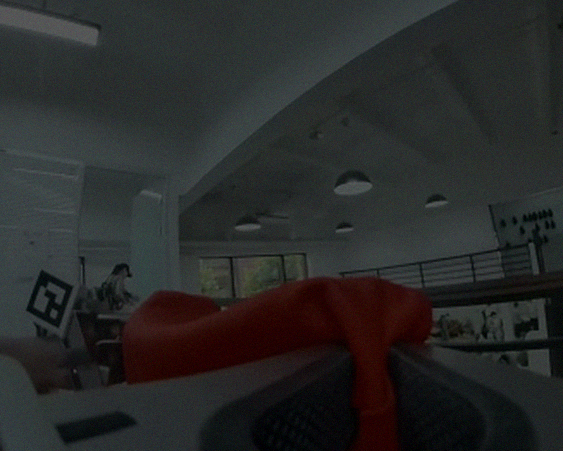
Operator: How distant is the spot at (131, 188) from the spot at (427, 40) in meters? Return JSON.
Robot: {"estimate_m": 3.53}
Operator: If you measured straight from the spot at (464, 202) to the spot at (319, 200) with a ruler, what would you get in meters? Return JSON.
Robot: {"estimate_m": 4.05}
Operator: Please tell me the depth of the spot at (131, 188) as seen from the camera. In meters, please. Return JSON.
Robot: {"estimate_m": 3.32}
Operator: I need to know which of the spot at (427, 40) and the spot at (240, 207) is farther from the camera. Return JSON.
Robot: {"estimate": "spot at (240, 207)"}
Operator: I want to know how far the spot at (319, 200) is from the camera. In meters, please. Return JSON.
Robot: {"estimate_m": 7.19}
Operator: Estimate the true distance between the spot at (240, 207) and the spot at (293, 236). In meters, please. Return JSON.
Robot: {"estimate_m": 1.57}
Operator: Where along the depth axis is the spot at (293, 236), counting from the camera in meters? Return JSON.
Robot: {"estimate_m": 7.03}
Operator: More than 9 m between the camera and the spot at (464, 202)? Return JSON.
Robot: {"estimate": false}
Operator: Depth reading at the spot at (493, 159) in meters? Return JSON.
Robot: {"estimate_m": 5.14}
